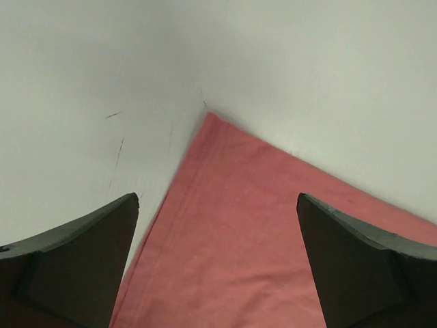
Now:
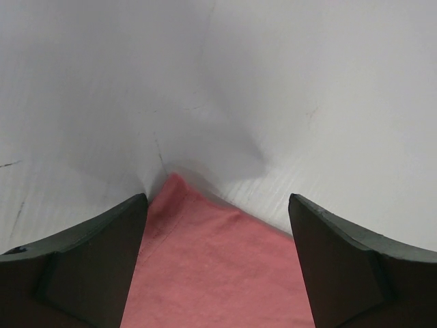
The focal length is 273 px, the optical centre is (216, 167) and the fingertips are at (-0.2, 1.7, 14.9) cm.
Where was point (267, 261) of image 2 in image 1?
[296, 188]
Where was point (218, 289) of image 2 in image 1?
[258, 213]
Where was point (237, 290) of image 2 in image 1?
[274, 215]
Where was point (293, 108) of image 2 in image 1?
[295, 58]
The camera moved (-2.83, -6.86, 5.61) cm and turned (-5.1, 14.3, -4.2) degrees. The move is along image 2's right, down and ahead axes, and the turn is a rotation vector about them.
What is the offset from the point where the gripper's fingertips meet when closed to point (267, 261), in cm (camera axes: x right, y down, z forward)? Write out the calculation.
Match in image 1: (296, 188)
Lens distortion: small
Without the rotation = (296, 188) rotated by (5.1, -14.3, 4.2) degrees = (225, 166)
Parallax in y = 166 - 261 = -95 px
Pixels from centre = 166 - 167 = -1 px
Depth = (focal length × move down - pixels from centre × move ahead) / parallax = (273 × (-6.86) - (-1) × 5.61) / (-95) = (-1872.78 - (-5.61)) / (-95) = -1867.17 / (-95) = 19.7 cm
Right of the camera = (x - centre x) × depth / focal length = (267 - 216) × 19.7 / 273 = 3.7 cm
Down from the camera = (y - centre y) × depth / focal length = (261 - 167) × 19.7 / 273 = 6.8 cm
Offset = (right, down, depth) - fingertips = (3.7, 6.8, 19.7) - (-0.2, 1.7, 14.9) = (3.9, 5.1, 4.8) cm
Would the fingertips close on that exact spot? no
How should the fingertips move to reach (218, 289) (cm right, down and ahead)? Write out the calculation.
Match in image 1: (258, 213)
Lens distortion: small
Without the rotation = (258, 213) rotated by (5.1, -14.3, 4.2) degrees = (187, 188)
Parallax in y = 188 - 289 = -101 px
Pixels from centre = 188 - 167 = 21 px
Depth = (focal length × move down - pixels from centre × move ahead) / parallax = (273 × (-6.86) - 21 × 5.61) / (-101) = (-1872.78 - 117.81) / (-101) = -1990.59 / (-101) = 19.7 cm
Right of the camera = (x - centre x) × depth / focal length = (218 - 216) × 19.7 / 273 = 0.1 cm
Down from the camera = (y - centre y) × depth / focal length = (289 - 167) × 19.7 / 273 = 8.8 cm
Offset = (right, down, depth) - fingertips = (0.1, 8.8, 19.7) - (-0.2, 1.7, 14.9) = (0.3, 7.1, 4.8) cm
Would the fingertips close on that exact spot? no
